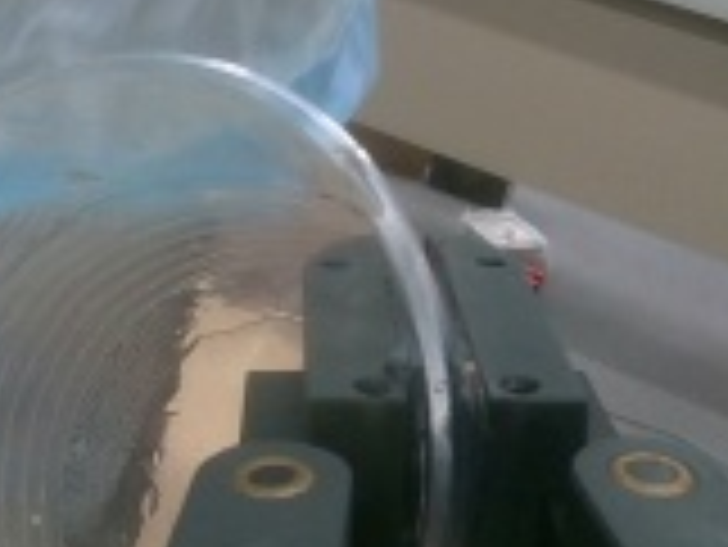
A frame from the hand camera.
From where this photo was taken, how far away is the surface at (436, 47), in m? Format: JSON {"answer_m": 1.60}
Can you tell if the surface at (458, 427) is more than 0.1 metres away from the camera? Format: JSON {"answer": false}
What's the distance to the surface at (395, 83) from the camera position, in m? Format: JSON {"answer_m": 1.66}
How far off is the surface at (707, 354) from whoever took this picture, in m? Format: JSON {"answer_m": 1.97}
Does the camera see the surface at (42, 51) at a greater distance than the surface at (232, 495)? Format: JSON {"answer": true}
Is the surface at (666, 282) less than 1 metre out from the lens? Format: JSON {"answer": false}
